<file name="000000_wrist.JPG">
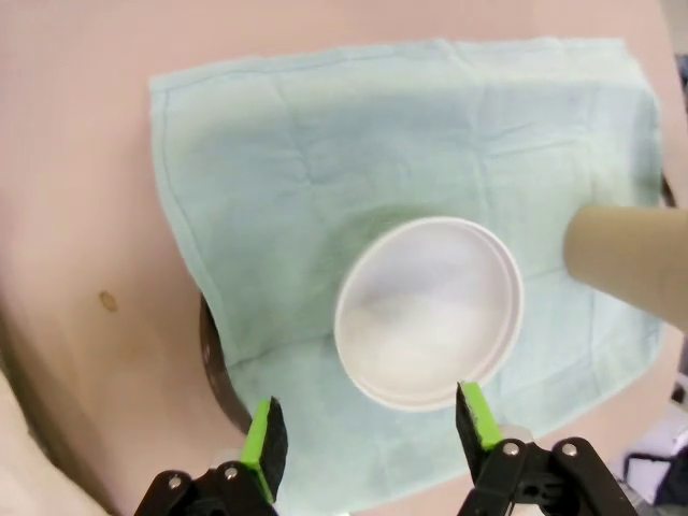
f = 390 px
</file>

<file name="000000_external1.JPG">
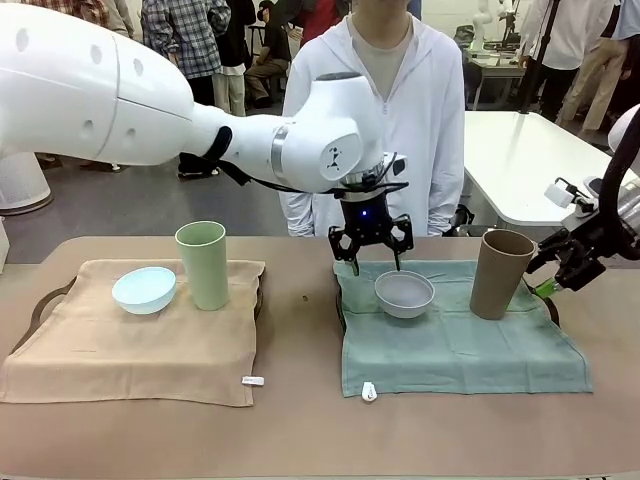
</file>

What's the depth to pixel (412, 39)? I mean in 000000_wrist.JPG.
approx. 236 mm

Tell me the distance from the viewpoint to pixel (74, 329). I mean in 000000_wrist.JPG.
approx. 207 mm

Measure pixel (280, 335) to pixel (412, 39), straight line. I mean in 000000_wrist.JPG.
approx. 220 mm

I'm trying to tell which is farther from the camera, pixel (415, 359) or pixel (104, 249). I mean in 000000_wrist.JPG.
pixel (415, 359)

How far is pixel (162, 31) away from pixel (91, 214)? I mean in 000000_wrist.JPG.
approx. 117 mm

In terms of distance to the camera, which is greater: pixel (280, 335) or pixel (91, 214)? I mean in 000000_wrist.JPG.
pixel (280, 335)

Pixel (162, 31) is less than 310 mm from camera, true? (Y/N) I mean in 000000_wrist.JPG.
Y

